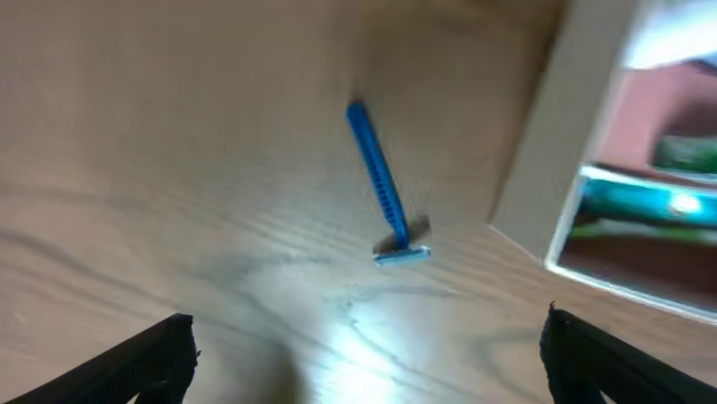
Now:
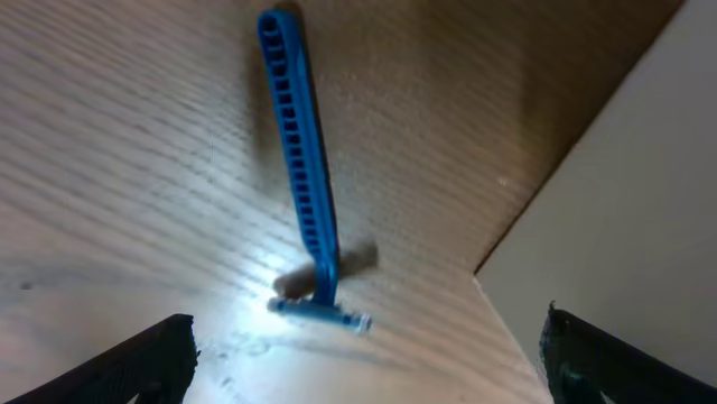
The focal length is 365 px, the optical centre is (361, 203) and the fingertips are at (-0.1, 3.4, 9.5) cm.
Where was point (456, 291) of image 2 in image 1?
[482, 236]
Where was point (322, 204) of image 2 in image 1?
[391, 192]
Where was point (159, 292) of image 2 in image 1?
[310, 264]
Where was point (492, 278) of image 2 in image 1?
[504, 218]
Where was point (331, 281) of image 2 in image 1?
[404, 237]
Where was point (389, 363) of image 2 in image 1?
[452, 295]
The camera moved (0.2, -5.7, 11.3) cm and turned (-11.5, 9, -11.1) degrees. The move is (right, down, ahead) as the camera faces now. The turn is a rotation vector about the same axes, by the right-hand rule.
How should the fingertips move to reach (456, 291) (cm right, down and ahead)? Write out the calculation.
Match in image 1: (482, 236)
Lens distortion: small
With the camera's turn undone = (482, 236) rotated by (11.5, -9, 11.1) degrees = (420, 179)
Shift in y = 179 − 291 = -112 px
Pixels from centre = 179 − 203 = -24 px
Depth = (focal length × move down − pixels from centre × move ahead) ÷ shift = (365 × (-5.7) − (-24) × 11.3) ÷ (-112) = (-2080.5 − (-271.2)) ÷ (-112) = -1809.3 ÷ (-112) = 16.2 cm
Right of the camera = (x − centre x) × depth ÷ focal length = (456 − 361) × 16.2 ÷ 365 = 4.2 cm
Down from the camera = (y − centre y) × depth ÷ focal length = (291 − 203) × 16.2 ÷ 365 = 3.9 cm
From the fingertips = (right, down, depth) − fingertips = (4.2, 3.9, 16.2) − (-0.1, 3.4, 9.5) = (4.3, 0.5, 6.7) cm
Is that point where the fingertips would close? no
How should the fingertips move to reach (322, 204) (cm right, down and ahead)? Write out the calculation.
Match in image 1: (391, 192)
Lens distortion: small
With the camera's turn undone = (391, 192) rotated by (11.5, -9, 11.1) degrees = (343, 118)
Shift in y = 118 − 204 = -86 px
Pixels from centre = 118 − 203 = -85 px
Depth = (focal length × move down − pixels from centre × move ahead) ÷ shift = (365 × (-5.7) − (-85) × 11.3) ÷ (-86) = (-2080.5 − (-960.5)) ÷ (-86) = -1120 ÷ (-86) = 13.0 cm
Right of the camera = (x − centre x) × depth ÷ focal length = (322 − 361) × 13.0 ÷ 365 = -1.4 cm
Down from the camera = (y − centre y) × depth ÷ focal length = (204 − 203) × 13.0 ÷ 365 = 0.0 cm
From the fingertips = (right, down, depth) − fingertips = (-1.4, 0.0, 13.0) − (-0.1, 3.4, 9.5) = (-1.3, -3.4, 3.5) cm
Is that point where the fingertips would close? no
